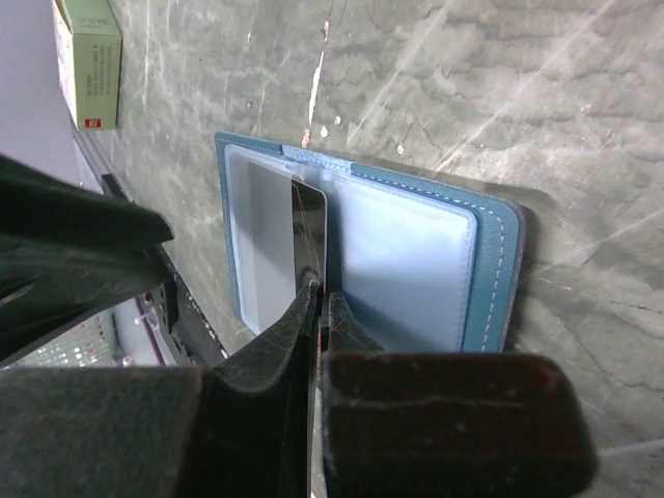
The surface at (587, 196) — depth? The surface at (587, 196) sits about 81 mm away.
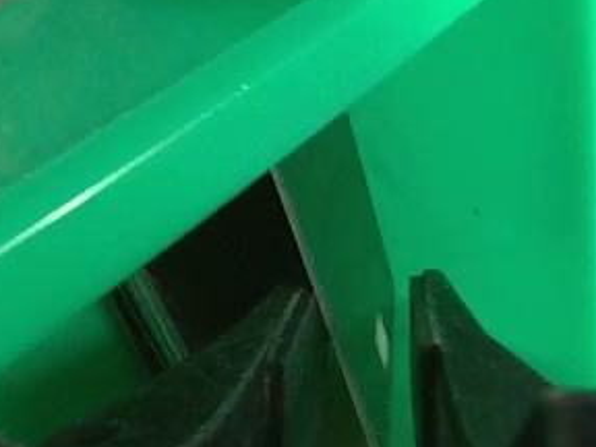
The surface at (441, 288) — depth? The surface at (441, 288) sits about 125 mm away.
